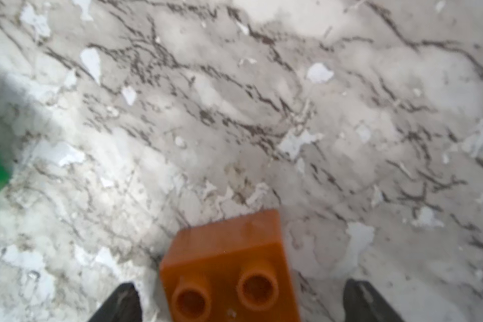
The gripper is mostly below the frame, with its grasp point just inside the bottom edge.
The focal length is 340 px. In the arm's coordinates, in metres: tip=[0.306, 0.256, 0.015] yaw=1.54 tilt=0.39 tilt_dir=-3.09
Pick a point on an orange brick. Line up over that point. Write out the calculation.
Orange brick: pixel (232, 298)
Where the gripper would land: (236, 305)
Gap right in the picture: about 0.000 m
Gap up in the picture: about 0.010 m
Picture right, in the arm's axes = (cos(yaw), sin(yaw)) = (cos(1.54), sin(1.54)) = (0.031, 1.000)
Picture up, in the arm's axes = (-sin(yaw), cos(yaw)) = (-1.000, 0.031)
Move = gap right * picture right + gap up * picture up = 0.000 * (0.031, 1.000) + 0.010 * (-1.000, 0.031) = (-0.010, 0.000) m
Goal = tip + move = (0.306, 0.256) + (-0.010, 0.000) = (0.296, 0.256) m
Length of the move = sqrt((-0.010)^2 + 0.000^2) = 0.010 m
Already lined up (within 0.02 m)? 0.010 < 0.02, so yes
